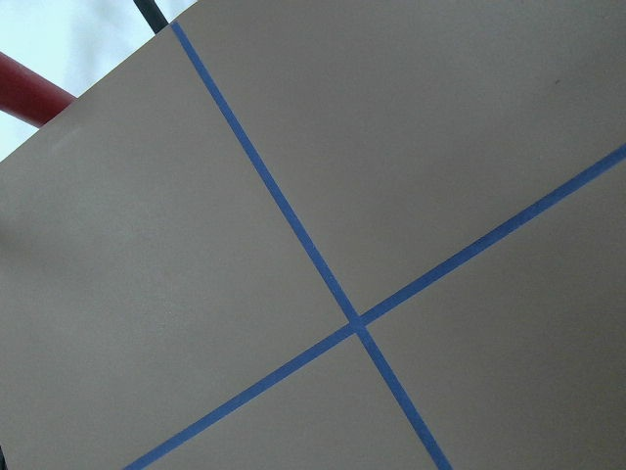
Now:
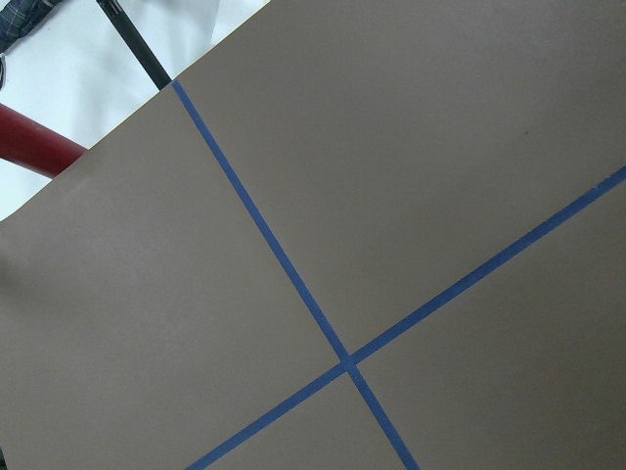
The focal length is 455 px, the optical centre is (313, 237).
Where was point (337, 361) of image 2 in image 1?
[346, 322]
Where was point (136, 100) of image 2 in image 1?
[131, 45]
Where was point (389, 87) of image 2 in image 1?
[408, 31]
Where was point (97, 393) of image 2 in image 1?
[89, 352]
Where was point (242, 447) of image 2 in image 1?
[242, 410]
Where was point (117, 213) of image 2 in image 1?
[111, 164]
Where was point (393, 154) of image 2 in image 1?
[411, 103]
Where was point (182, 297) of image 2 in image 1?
[180, 253]
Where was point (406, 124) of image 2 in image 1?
[426, 71]
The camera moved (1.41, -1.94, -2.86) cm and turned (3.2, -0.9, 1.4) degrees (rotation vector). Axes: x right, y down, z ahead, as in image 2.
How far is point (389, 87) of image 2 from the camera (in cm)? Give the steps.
Same point in image 1: (408, 31)
Lens distortion: small
Corrected for the turn = (408, 31) rotated by (-3.2, 0.9, -1.4) degrees = (409, 58)
Shift in y = 58 − 87 = -29 px
Pixels from centre = 58 − 237 = -179 px
Depth = (focal length × move down − pixels from centre × move ahead) ÷ shift = (455 × (-1.94) − (-179) × (-2.86)) ÷ (-29) = (-882.7 − 511.94) ÷ (-29) = -1394.64 ÷ (-29) = 48.1 cm
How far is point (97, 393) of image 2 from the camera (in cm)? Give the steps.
Same point in image 1: (89, 352)
Lens distortion: small
Corrected for the turn = (89, 352) rotated by (-3.2, 0.9, -1.4) degrees = (97, 384)
Shift in y = 384 − 393 = -9 px, too small to triangulate
Depth by eye ≈ 50.0 cm
